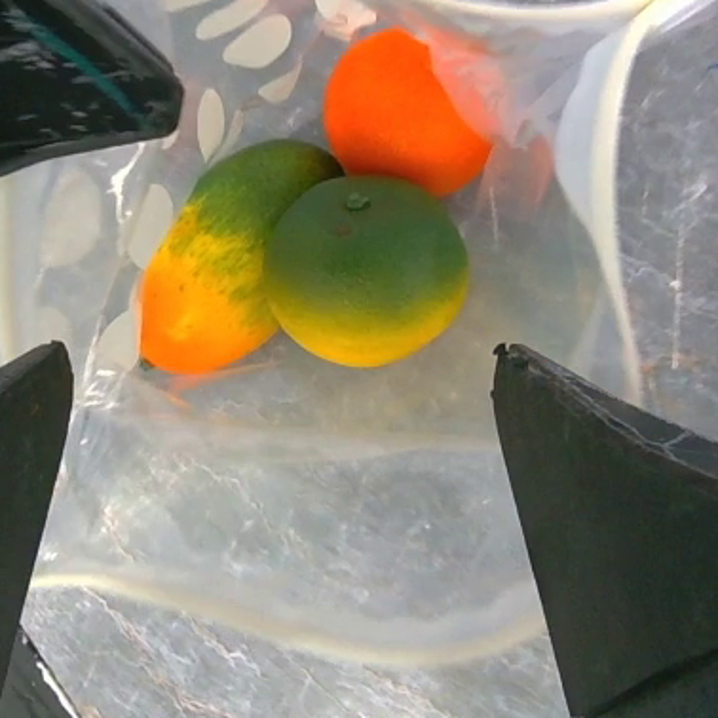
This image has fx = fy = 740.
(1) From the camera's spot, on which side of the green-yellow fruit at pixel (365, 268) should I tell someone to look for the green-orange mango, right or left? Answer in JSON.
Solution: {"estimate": "left"}
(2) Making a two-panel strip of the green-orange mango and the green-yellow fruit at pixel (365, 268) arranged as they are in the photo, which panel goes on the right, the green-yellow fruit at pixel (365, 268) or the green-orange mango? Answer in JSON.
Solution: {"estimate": "the green-yellow fruit"}
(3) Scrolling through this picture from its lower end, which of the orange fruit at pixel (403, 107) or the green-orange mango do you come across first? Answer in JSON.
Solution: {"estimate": "the green-orange mango"}
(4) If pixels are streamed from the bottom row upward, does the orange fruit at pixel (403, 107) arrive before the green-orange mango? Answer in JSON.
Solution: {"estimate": "no"}
